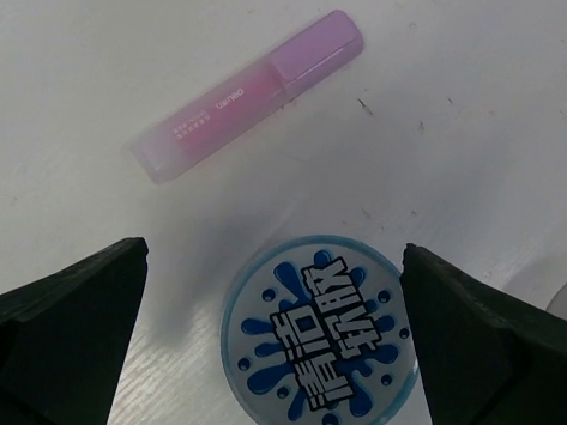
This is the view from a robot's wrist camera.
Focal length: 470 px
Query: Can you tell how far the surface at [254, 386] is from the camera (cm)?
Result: roughly 14.3 centimeters
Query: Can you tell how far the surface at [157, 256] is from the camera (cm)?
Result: roughly 21.2 centimeters
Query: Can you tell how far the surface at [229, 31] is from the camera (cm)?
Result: roughly 22.1 centimeters
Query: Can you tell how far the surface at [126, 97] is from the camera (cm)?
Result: roughly 21.6 centimeters
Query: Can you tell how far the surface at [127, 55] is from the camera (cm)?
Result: roughly 21.7 centimeters
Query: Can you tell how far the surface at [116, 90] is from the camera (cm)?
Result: roughly 21.6 centimeters
